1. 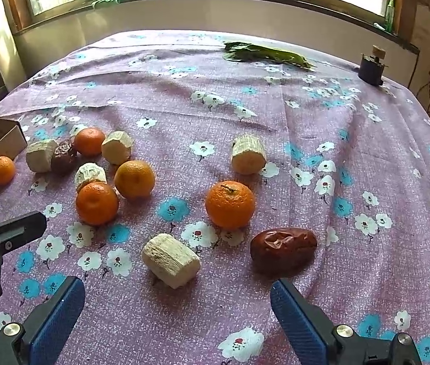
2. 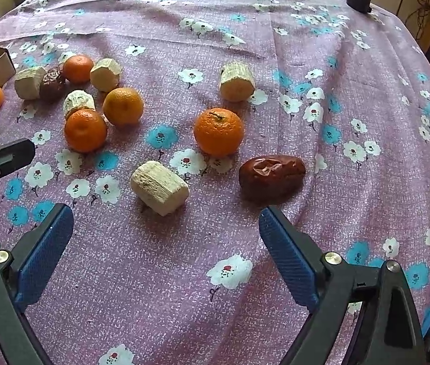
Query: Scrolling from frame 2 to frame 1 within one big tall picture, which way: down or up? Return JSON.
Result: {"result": "up"}
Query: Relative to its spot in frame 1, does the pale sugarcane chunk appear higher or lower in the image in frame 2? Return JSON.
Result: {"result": "higher"}
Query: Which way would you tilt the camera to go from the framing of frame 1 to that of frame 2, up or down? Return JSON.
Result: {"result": "down"}
